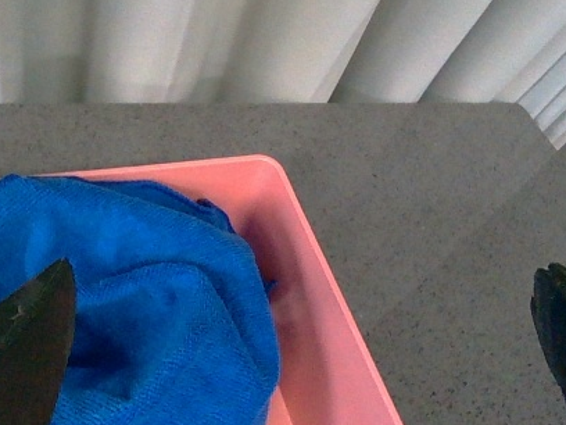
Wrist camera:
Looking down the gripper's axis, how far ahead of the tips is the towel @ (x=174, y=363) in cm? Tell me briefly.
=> 10.5 cm more.
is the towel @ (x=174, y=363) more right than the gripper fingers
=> no
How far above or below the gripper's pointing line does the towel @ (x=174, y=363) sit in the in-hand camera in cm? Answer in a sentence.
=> Move 15.2 cm down.
